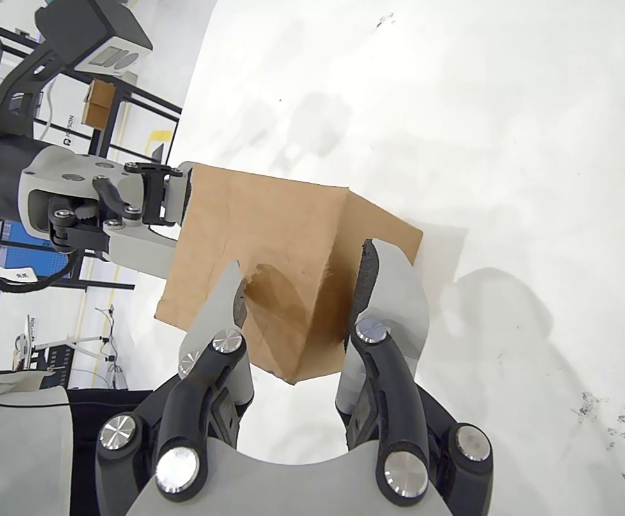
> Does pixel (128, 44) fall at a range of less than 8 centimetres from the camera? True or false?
false
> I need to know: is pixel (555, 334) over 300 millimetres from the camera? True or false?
false
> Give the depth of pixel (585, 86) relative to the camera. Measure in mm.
130
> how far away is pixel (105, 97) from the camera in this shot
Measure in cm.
105.3
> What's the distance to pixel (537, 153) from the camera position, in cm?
14.1
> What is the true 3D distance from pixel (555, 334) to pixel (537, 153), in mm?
82
